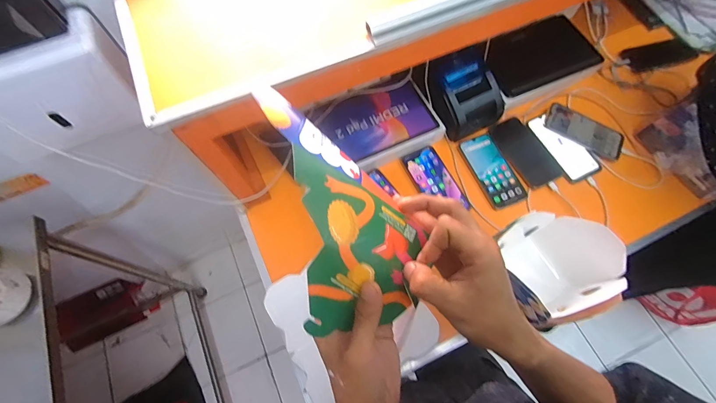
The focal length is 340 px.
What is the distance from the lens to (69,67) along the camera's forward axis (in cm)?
55.3

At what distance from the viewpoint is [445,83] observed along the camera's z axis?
715mm

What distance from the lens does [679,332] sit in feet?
4.734

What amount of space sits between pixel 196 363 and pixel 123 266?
63.0 cm

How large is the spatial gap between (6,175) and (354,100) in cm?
84.3

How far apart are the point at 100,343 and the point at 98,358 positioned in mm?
59

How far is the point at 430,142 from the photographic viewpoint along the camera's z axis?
29.59 inches

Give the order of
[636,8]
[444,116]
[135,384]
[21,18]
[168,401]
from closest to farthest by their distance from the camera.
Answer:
[21,18] < [444,116] < [636,8] < [168,401] < [135,384]

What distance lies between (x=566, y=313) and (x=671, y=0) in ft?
3.399

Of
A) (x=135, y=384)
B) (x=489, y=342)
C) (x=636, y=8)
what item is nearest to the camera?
(x=489, y=342)

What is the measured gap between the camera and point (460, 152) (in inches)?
30.11

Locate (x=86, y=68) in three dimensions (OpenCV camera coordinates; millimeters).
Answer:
(-447, -219, 562)

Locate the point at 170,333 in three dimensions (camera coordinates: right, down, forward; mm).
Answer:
(-831, 585, 1513)

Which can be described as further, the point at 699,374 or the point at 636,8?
the point at 699,374

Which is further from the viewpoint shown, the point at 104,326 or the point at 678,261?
the point at 104,326

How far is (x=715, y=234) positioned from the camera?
847 millimetres

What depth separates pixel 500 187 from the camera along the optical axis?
72.1 cm

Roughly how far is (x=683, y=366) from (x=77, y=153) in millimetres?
2156

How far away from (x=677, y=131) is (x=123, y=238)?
1.636m

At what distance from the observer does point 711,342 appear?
142.0 cm

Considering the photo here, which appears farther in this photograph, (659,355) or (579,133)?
(659,355)

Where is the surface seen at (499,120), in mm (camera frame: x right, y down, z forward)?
(321, -183, 774)

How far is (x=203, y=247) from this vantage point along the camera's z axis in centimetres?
149.2
